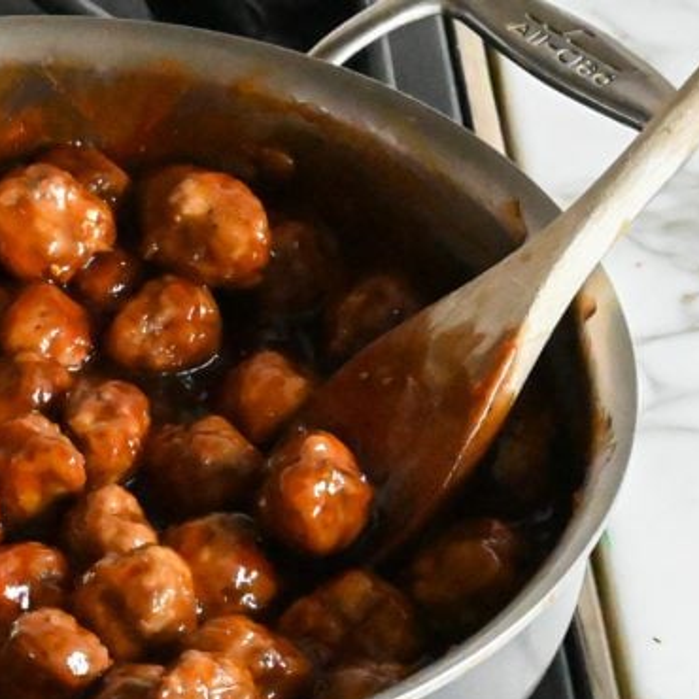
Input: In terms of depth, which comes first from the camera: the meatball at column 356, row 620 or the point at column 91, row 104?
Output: The meatball at column 356, row 620
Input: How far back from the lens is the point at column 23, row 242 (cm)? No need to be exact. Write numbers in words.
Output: Seventy-five centimetres
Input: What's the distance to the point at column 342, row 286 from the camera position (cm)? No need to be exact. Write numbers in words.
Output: Seventy-seven centimetres
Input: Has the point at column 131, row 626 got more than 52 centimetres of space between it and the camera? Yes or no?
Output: Yes
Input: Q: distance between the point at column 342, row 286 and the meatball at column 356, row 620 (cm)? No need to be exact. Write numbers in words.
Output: Thirteen centimetres
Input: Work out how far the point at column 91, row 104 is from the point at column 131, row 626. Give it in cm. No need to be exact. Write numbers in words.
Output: Nineteen centimetres
